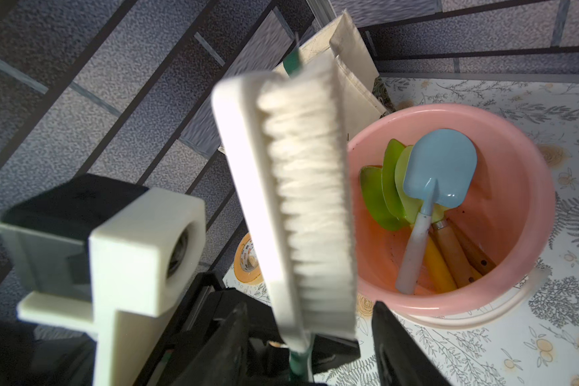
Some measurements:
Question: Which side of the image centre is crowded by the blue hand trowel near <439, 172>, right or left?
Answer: Right.

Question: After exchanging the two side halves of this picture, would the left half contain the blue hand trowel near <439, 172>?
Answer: Yes.

